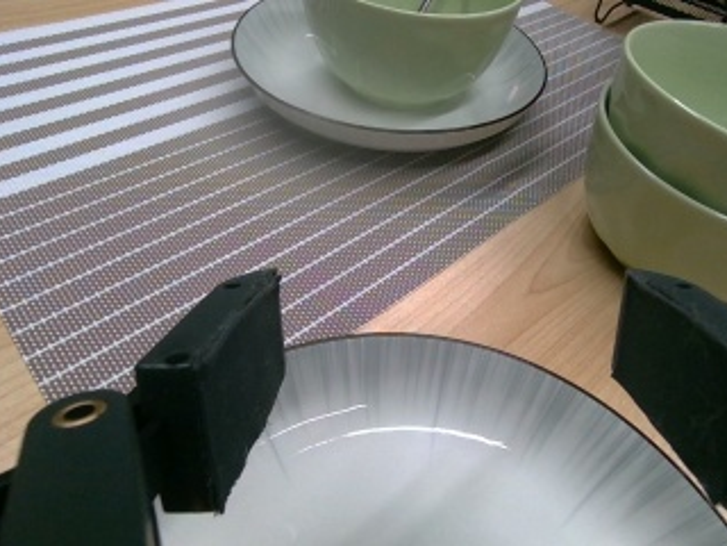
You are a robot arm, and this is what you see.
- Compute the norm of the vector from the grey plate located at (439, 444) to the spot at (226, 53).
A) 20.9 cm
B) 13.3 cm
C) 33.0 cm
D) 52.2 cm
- C) 33.0 cm
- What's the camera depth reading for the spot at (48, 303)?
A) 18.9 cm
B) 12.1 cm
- A) 18.9 cm
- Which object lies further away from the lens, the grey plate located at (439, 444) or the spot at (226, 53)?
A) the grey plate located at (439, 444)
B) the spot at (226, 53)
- B) the spot at (226, 53)
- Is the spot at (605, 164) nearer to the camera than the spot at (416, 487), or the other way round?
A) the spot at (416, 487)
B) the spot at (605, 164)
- A) the spot at (416, 487)
